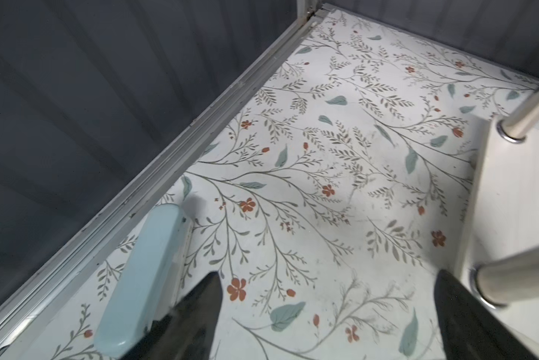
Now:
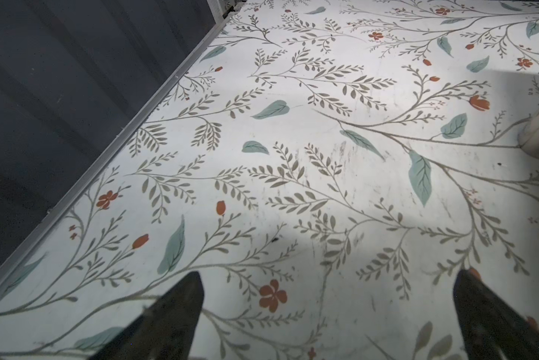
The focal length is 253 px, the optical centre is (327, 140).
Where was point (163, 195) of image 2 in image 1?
[276, 131]
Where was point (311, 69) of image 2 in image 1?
[364, 81]
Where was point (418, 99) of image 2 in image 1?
[423, 119]
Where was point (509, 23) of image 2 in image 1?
[499, 86]
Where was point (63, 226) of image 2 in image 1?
[225, 131]
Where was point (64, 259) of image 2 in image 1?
[229, 147]
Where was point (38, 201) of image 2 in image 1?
[192, 112]
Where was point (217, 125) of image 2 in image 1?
[305, 100]
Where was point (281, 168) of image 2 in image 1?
[338, 135]
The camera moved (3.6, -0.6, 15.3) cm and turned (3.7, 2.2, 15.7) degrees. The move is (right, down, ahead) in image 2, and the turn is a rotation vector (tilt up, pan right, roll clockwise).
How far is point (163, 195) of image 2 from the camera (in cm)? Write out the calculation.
Same point in image 1: (276, 131)
Lens distortion: small
Without the rotation = (276, 131) rotated by (-3.7, -2.2, -15.7) degrees = (268, 163)
Disparity in x = 268 − 163 = 105 px
Pixels from centre = 268 − 327 = -59 px
Depth = (focal length × move right − pixels from centre × move ahead) / disparity = (253 × 3.6 − (-59) × 15.3) / 105 = (910.8 − (-902.7)) / 105 = 1813.5 / 105 = 17.3 cm
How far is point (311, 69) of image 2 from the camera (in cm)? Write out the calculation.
Same point in image 1: (364, 81)
Lens distortion: small
Without the rotation = (364, 81) rotated by (-3.7, -2.2, -15.7) degrees = (339, 92)
Disparity in x = 339 − 311 = 28 px
Pixels from centre = 339 − 327 = 12 px
Depth = (focal length × move right − pixels from centre × move ahead) / disparity = (253 × 3.6 − 12 × 15.3) / 28 = (910.8 − 183.6) / 28 = 727.2 / 28 = 26.0 cm
